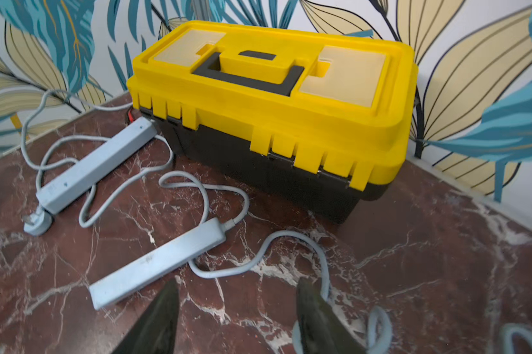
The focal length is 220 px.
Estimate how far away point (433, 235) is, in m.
0.29
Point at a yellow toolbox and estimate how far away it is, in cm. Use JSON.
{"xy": [266, 109], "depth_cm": 22.3}
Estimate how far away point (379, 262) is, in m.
0.28
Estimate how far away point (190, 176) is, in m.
0.36
